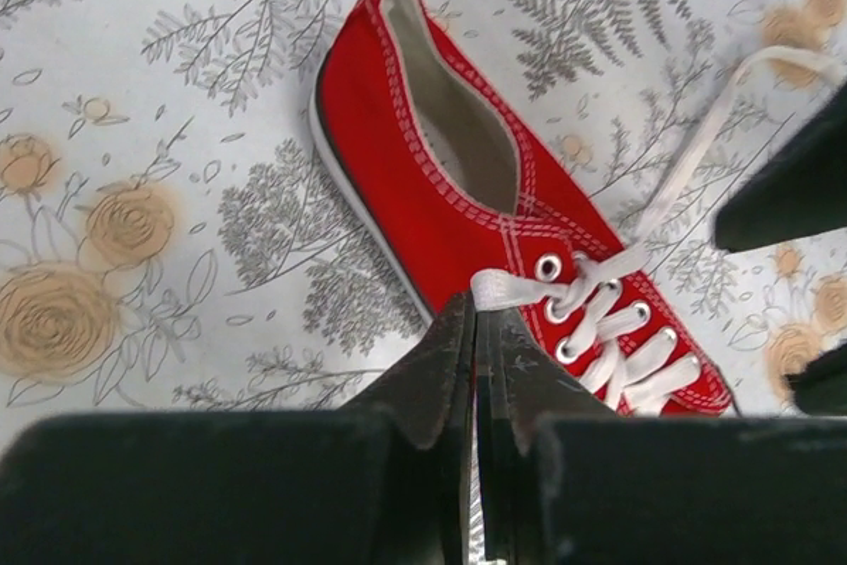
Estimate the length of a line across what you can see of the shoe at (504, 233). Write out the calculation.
Actual size ≈ 7.2 cm
Edges: (419, 307), (569, 177)
Apparent size = sqrt((569 - 419)^2 + (307 - 177)^2) = 198 px
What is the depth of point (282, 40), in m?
0.243
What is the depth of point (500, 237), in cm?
19.5
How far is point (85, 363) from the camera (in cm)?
20.8
